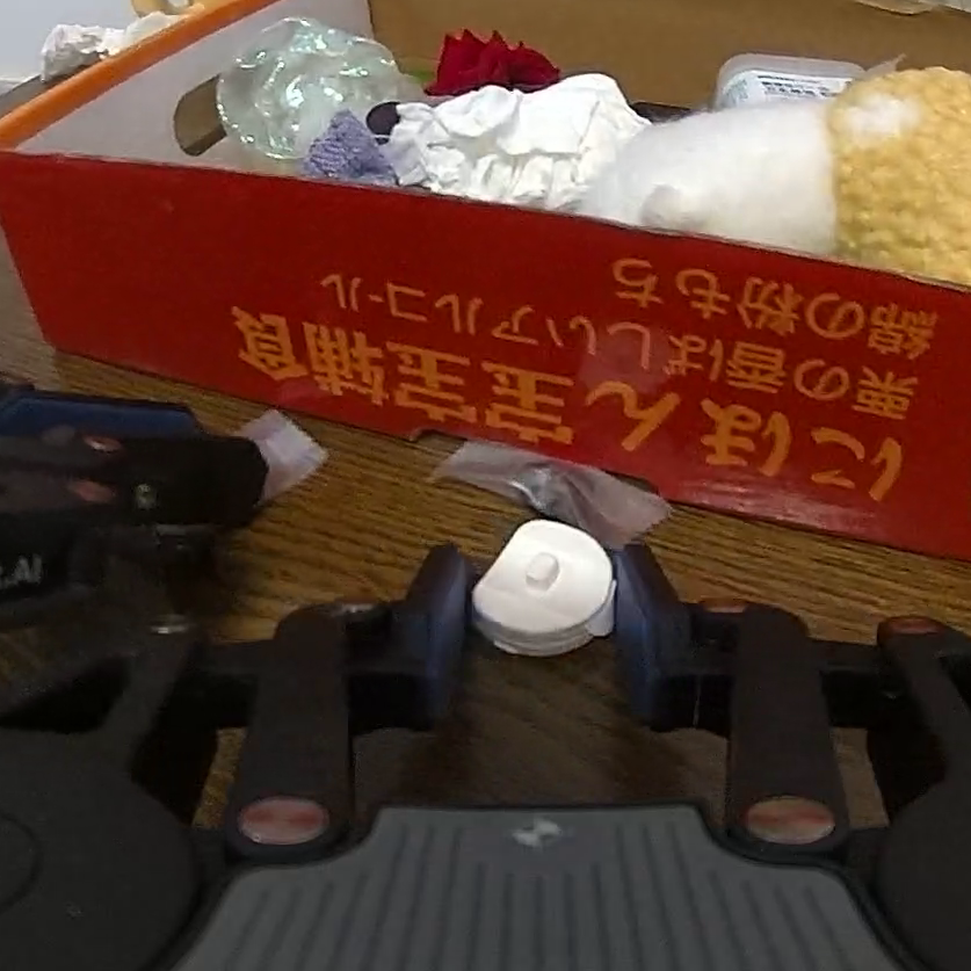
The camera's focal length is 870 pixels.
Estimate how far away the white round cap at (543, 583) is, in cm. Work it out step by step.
Physical size ≈ 2.5 cm
Edge pixels: (543, 520), (543, 656)
Apparent size = 656 - 520 = 136 px
Depth = focal length · physical size / apparent size = 870 · 2.5 / 136 = 16.0 cm
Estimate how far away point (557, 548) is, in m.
0.154
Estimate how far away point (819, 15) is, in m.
0.317
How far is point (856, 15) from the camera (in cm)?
31.2
